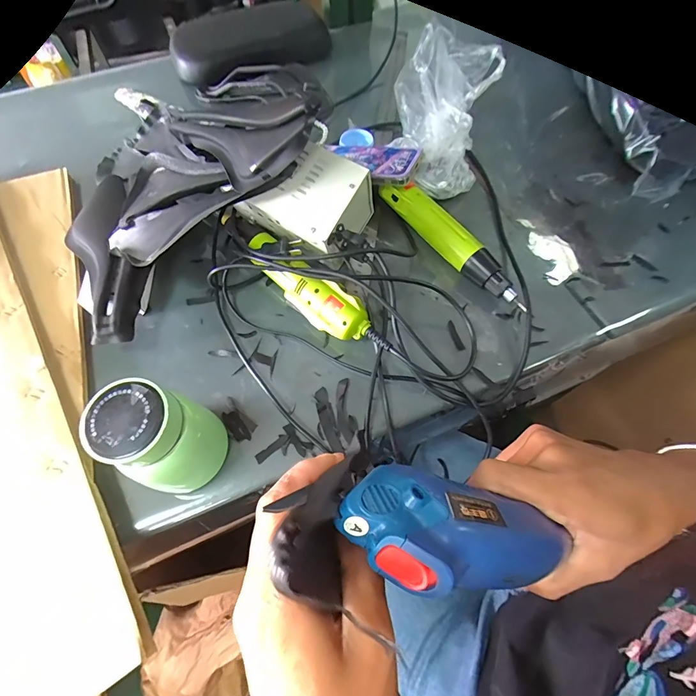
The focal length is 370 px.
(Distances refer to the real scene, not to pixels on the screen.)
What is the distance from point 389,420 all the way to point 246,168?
0.982ft

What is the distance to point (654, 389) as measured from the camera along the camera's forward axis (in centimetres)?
68.8

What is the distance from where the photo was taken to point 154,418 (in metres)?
0.27

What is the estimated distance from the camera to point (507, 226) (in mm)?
501

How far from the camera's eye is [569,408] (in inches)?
30.16

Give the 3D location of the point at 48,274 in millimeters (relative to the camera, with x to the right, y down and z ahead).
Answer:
(-372, -92, 465)

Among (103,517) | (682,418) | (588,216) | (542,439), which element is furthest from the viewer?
(682,418)

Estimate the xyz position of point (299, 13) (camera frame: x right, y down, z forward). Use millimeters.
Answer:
(-80, -557, 624)

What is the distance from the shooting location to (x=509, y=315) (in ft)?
1.45

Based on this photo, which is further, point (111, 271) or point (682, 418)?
point (682, 418)

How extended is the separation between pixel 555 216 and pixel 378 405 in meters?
0.47

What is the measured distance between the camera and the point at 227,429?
0.38 meters

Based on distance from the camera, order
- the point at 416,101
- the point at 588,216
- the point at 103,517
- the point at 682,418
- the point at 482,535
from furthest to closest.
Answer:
the point at 682,418 → the point at 588,216 → the point at 416,101 → the point at 103,517 → the point at 482,535

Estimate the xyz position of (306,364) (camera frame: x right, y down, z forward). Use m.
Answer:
(-0.047, 0.018, 0.420)

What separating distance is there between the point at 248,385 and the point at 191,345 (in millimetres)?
89

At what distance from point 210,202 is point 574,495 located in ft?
1.35

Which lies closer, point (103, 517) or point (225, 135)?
point (103, 517)

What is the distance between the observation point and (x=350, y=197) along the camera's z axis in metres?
0.40

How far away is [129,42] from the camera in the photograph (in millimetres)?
1803

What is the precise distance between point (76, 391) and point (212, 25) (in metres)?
0.67

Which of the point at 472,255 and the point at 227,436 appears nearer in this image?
the point at 227,436

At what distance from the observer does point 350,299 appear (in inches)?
15.98

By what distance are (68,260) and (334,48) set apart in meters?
0.61
